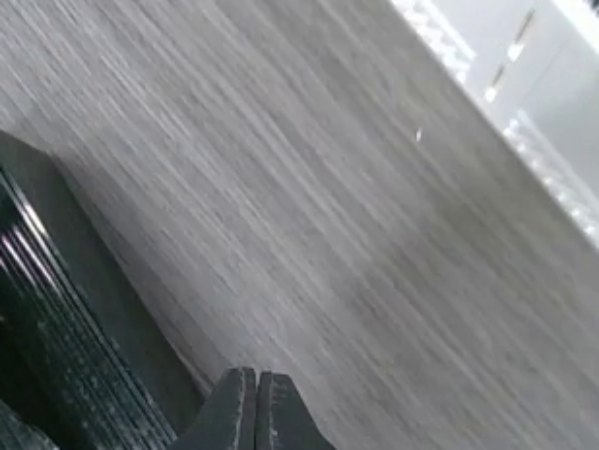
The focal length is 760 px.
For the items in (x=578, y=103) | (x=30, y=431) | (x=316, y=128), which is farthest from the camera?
(x=316, y=128)

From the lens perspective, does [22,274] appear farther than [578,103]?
Yes

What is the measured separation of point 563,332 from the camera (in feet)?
0.765

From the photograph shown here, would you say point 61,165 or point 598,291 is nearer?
point 598,291

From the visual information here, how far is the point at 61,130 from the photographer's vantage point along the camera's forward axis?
0.841 ft

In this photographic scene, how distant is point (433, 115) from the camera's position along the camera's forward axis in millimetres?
245

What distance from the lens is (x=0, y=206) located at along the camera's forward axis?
24.4 centimetres

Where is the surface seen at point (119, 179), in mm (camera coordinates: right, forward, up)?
(-60, 252, 15)

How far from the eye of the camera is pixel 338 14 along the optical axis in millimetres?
252

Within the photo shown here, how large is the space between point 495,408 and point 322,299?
6.3cm

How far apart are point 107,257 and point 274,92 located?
7.5 centimetres

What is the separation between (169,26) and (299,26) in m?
0.043

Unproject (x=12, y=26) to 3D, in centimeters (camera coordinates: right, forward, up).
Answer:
(-9.8, 26.2, 6.8)

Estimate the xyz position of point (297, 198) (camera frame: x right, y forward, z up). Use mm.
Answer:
(-1, 246, 8)

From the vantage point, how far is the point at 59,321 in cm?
24.2

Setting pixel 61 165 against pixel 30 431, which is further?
pixel 61 165

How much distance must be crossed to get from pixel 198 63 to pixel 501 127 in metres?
0.099

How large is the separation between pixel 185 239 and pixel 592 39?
0.139m

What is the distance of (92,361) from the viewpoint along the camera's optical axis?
9.56 inches

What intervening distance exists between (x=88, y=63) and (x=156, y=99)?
1.07 inches

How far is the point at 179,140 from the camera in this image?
25.2cm

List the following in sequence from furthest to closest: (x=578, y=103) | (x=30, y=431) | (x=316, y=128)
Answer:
(x=316, y=128)
(x=30, y=431)
(x=578, y=103)

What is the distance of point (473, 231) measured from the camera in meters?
0.239
